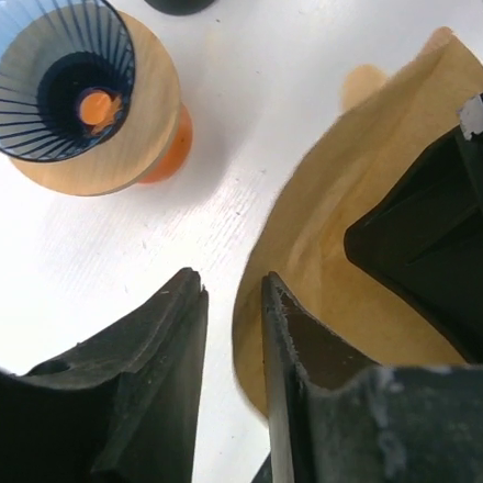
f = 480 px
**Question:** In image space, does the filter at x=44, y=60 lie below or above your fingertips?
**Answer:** Above

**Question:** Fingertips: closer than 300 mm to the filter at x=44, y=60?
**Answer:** Yes

